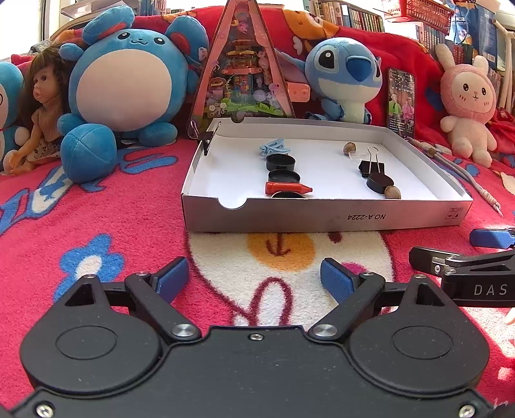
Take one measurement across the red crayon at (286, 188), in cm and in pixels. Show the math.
True span: about 4.6 cm
Opposite edges: (265, 188), (311, 188)
Span in pixels = 311 - 265 = 46 px
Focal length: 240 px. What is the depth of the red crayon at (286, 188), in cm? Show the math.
Distance = focal length * true span / span in pixels = 240 * 4.6 / 46 = 24.0 cm
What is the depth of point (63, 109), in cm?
28.9
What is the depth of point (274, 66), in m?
0.319
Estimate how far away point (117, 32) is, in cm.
25.6
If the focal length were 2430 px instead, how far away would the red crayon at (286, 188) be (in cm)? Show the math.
Distance = focal length * true span / span in pixels = 2430 * 4.6 / 46 = 243.0 cm
